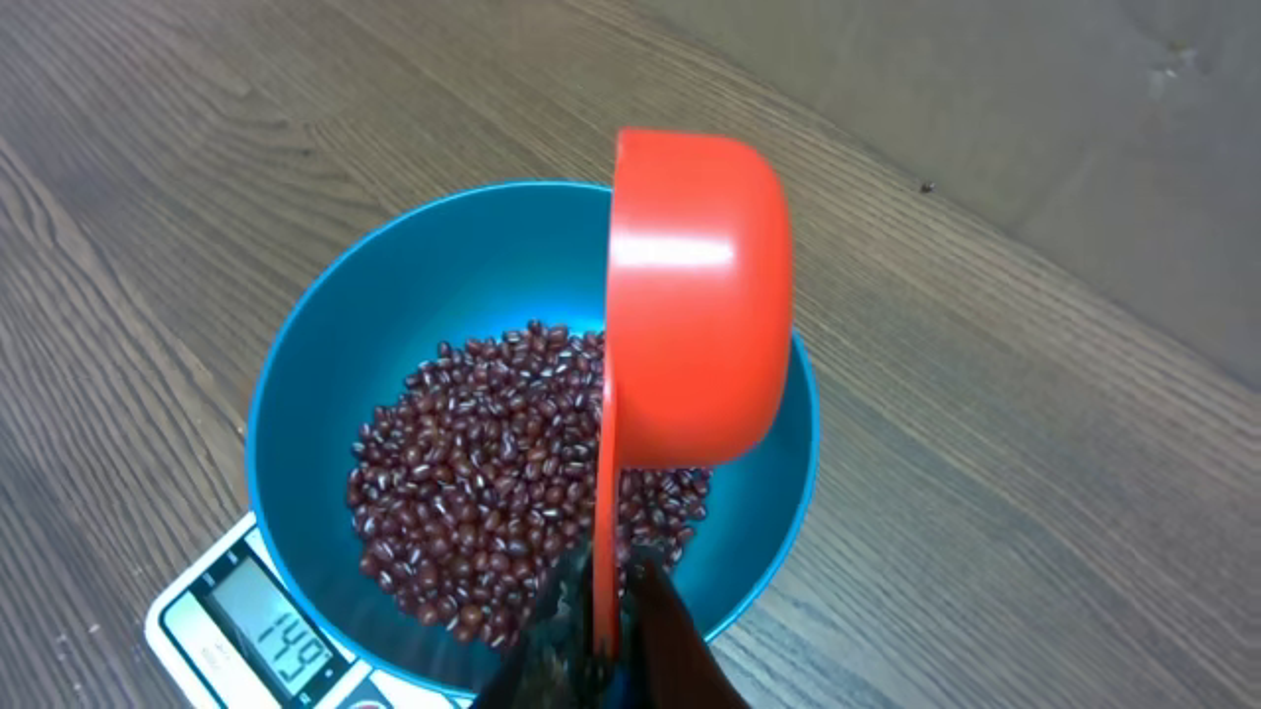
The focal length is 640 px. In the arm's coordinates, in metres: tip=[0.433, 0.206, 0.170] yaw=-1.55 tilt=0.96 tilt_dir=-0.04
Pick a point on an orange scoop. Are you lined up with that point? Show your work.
Orange scoop: at (698, 312)
Spot straight below the gripper: (586, 670)
Error right in the image ≈ 0.009 m
Error up in the image ≈ 0.034 m
Image right, in the arm's axes = (cos(yaw), sin(yaw)) = (cos(-1.55), sin(-1.55)) = (0.021, -1.000)
Image up, in the arm's axes = (-sin(yaw), cos(yaw)) = (1.000, 0.021)
Move = error right × image right + error up × image up = 0.009 × (0.021, -1.000) + 0.034 × (1.000, 0.021) = (0.034, -0.008) m
New position = tip + move = (0.433, 0.206) + (0.034, -0.008) = (0.467, 0.198) m
Length of the move = √(0.034² + (-0.008)²) = 0.035 m
Lined up (within 0.02 m)? 0.035 ≥ 0.02, so no
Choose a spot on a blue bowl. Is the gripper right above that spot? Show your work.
Blue bowl: at (483, 262)
Spot straight below the gripper: (586, 670)
Error right in the image ≈ -0.048 m
Error up in the image ≈ 0.136 m
Image right, in the arm's axes = (cos(yaw), sin(yaw)) = (cos(-1.55), sin(-1.55)) = (0.021, -1.000)
Image up, in the arm's axes = (-sin(yaw), cos(yaw)) = (1.000, 0.021)
Move = error right × image right + error up × image up = -0.048 × (0.021, -1.000) + 0.136 × (1.000, 0.021) = (0.135, 0.051) m
New position = tip + move = (0.433, 0.206) + (0.135, 0.051) = (0.568, 0.257) m
Length of the move = √(0.135² + 0.051²) = 0.144 m
Lined up (within 0.02 m)? 0.144 ≥ 0.02, so no
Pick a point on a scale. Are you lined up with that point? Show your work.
Scale: at (247, 656)
Spot straight below the gripper: (586, 670)
Error right in the image ≈ -0.122 m
Error up in the image ≈ 0.001 m
Image right, in the arm's axes = (cos(yaw), sin(yaw)) = (cos(-1.55), sin(-1.55)) = (0.021, -1.000)
Image up, in the arm's axes = (-sin(yaw), cos(yaw)) = (1.000, 0.021)
Move = error right × image right + error up × image up = -0.122 × (0.021, -1.000) + 0.001 × (1.000, 0.021) = (-0.002, 0.122) m
New position = tip + move = (0.433, 0.206) + (-0.002, 0.122) = (0.431, 0.328) m
Length of the move = √((-0.002)² + 0.122²) = 0.122 m
Lined up (within 0.02 m)? 0.122 ≥ 0.02, so no
